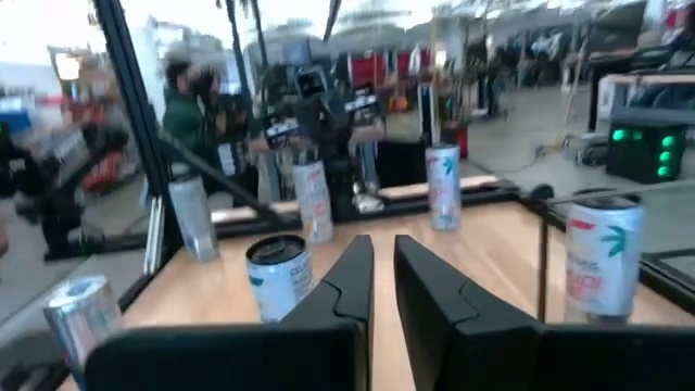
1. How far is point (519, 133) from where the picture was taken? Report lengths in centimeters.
It's roughly 459.1 cm from the lens.
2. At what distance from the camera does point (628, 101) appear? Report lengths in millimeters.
Roughly 3247 mm from the viewpoint.
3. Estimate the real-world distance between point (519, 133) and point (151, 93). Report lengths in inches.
Around 187.5 in.
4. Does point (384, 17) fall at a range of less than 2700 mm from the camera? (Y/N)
N
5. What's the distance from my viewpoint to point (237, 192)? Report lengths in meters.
Estimated at 0.717 m.
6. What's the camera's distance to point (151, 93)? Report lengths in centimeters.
Roughly 67.5 cm.
